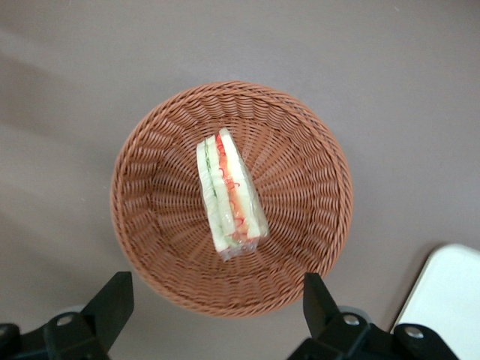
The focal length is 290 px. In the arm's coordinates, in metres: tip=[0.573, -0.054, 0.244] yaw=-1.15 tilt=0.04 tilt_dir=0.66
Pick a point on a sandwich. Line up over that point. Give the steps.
Sandwich: at (229, 195)
Going straight down, the gripper lands at: (229, 221)
Gap right in the image ≈ -0.002 m
Gap up in the image ≈ 0.023 m
Image right, in the arm's axes = (cos(yaw), sin(yaw)) = (cos(-1.15), sin(-1.15)) = (0.408, -0.913)
Image up, in the arm's axes = (-sin(yaw), cos(yaw)) = (0.913, 0.408)
Move = gap right × image right + gap up × image up = -0.002 × (0.408, -0.913) + 0.023 × (0.913, 0.408) = (0.020, 0.011) m
New position = tip + move = (0.573, -0.054) + (0.020, 0.011) = (0.593, -0.043) m
Distance to move = √(0.020² + 0.011²) = 0.023 m
Lined up already (within 0.02 m)? 0.023 ≥ 0.02, so no
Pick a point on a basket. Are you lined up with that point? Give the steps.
Basket: at (150, 225)
Going straight down, the gripper lands at: (229, 221)
Gap right in the image ≈ -0.113 m
Gap up in the image ≈ -0.033 m
Image right, in the arm's axes = (cos(yaw), sin(yaw)) = (cos(-1.15), sin(-1.15)) = (0.408, -0.913)
Image up, in the arm's axes = (-sin(yaw), cos(yaw)) = (0.913, 0.408)
Move = gap right × image right + gap up × image up = -0.113 × (0.408, -0.913) + (-0.033) × (0.913, 0.408) = (-0.076, 0.090) m
New position = tip + move = (0.573, -0.054) + (-0.076, 0.090) = (0.497, 0.036) m
Distance to move = √((-0.076)² + 0.090²) = 0.118 m
Lined up (within 0.02 m)? 0.118 ≥ 0.02, so no
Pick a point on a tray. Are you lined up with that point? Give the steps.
Tray: at (446, 301)
Going straight down, the gripper lands at: (229, 221)
Gap right in the image ≈ 0.312 m
Gap up in the image ≈ -0.157 m
Image right, in the arm's axes = (cos(yaw), sin(yaw)) = (cos(-1.15), sin(-1.15)) = (0.408, -0.913)
Image up, in the arm's axes = (-sin(yaw), cos(yaw)) = (0.913, 0.408)
Move = gap right × image right + gap up × image up = 0.312 × (0.408, -0.913) + (-0.157) × (0.913, 0.408) = (-0.016, -0.349) m
New position = tip + move = (0.573, -0.054) + (-0.016, -0.349) = (0.557, -0.403) m
Distance to move = √((-0.016)² + (-0.349)²) = 0.349 m
Lined up (within 0.02 m)? 0.349 ≥ 0.02, so no
